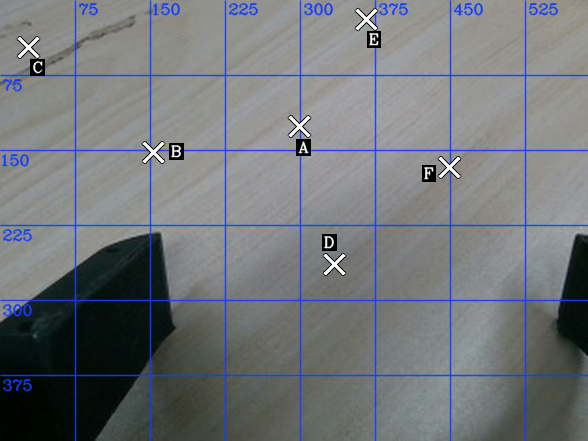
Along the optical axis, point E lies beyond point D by 41 millimetres.
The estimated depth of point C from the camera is 150 millimetres.
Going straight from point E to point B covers 89 millimetres.
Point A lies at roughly 125 millimetres from the camera.
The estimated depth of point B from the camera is 125 millimetres.
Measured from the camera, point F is 114 millimetres away.
